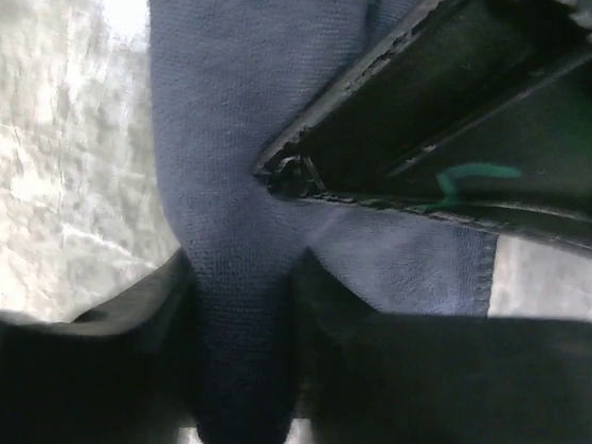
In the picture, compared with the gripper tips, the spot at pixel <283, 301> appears lower.
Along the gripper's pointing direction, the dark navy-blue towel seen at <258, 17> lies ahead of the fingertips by 0.023 m.
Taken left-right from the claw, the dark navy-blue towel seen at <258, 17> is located 0.004 m right.
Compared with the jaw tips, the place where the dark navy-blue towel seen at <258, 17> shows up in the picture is higher.
